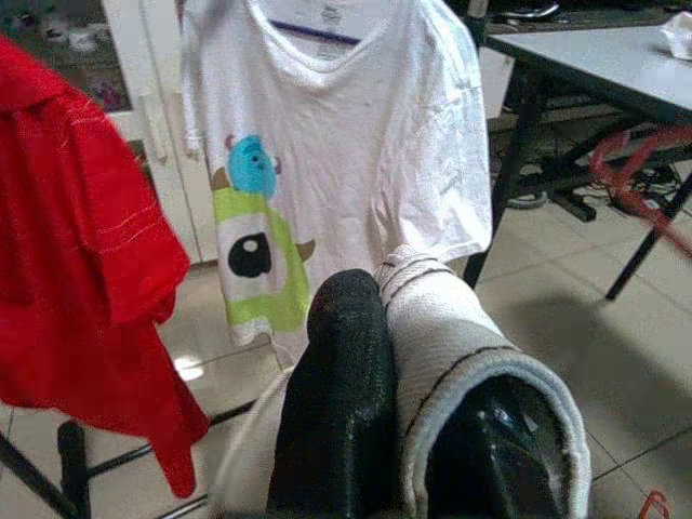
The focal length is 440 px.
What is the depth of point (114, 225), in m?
0.353
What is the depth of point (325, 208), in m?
0.588
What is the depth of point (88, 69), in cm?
87.1
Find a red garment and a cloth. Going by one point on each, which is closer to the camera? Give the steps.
Red garment: at (84, 184), depth ≈ 33.6 cm
Cloth: at (347, 151), depth ≈ 52.1 cm
Compare the depths: 33.6 < 52.1
Closer: red garment
